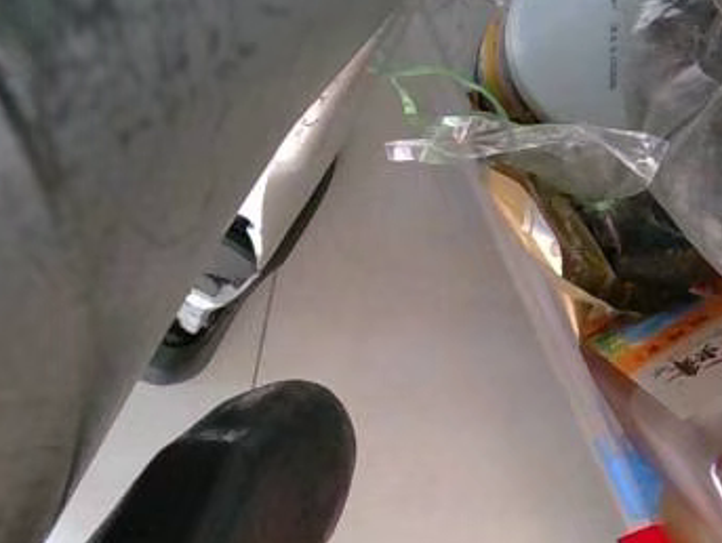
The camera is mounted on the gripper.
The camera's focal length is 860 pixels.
<question>Depth of pixel (321, 445) from the viewer, in millimetres?</question>
<answer>88 millimeters</answer>
<question>What's the as-the-crow-flies distance from pixel (190, 510) to the tiled floor near (436, 537), in millimetres?</question>
<answer>557 millimeters</answer>
<question>Which one is farther, camera-wise: pixel (314, 468) or pixel (487, 514)?</question>
<answer>pixel (487, 514)</answer>
<question>What is the depth value of the tiled floor near (436, 537), in millimetres?</question>
<answer>595 millimeters</answer>
<question>Compare the depth of pixel (205, 514) and pixel (440, 525); which is closer to the camera?</question>
<answer>pixel (205, 514)</answer>
<question>Check whether the distance from the camera to pixel (190, 510) is below 100 millimeters. Reply YES or NO.</question>
<answer>YES</answer>
<question>I'm wondering how far pixel (440, 525) is from pixel (321, 445). I need it in millimetres.</question>
<answer>538 millimeters</answer>
<question>what depth is pixel (287, 436) at
I need it in millimetres.</question>
<answer>82 millimeters</answer>
